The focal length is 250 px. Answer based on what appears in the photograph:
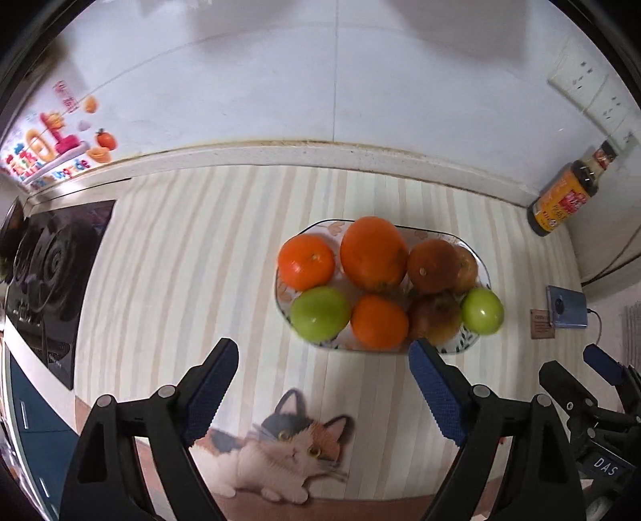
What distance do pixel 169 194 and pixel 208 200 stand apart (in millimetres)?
92

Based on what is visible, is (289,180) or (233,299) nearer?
(233,299)

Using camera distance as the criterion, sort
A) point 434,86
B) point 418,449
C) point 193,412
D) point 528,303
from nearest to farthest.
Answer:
1. point 193,412
2. point 434,86
3. point 418,449
4. point 528,303

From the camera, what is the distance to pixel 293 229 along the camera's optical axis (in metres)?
0.332

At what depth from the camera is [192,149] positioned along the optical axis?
342mm

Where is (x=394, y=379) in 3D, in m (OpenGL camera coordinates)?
(0.085, -0.127, -0.265)

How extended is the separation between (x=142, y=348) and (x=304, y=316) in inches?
10.04

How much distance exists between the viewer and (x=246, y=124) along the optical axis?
1.002ft

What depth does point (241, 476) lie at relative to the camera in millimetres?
220

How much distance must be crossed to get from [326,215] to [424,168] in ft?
0.575

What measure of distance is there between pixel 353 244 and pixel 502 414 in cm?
20.9

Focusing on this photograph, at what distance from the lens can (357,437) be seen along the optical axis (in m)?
0.242

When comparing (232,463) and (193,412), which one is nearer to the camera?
(193,412)

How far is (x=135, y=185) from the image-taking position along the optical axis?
1.221ft

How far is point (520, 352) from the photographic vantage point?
10.50 inches

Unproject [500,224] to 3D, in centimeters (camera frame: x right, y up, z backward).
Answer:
(30.7, 8.4, -33.8)

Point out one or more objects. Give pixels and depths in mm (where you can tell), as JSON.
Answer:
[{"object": "stove", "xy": [48, 264]}, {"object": "blue phone", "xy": [566, 306]}, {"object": "patterned oval plate", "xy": [468, 341], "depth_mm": 252}, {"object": "soy sauce bottle", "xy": [565, 200]}]

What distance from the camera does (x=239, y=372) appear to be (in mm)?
269
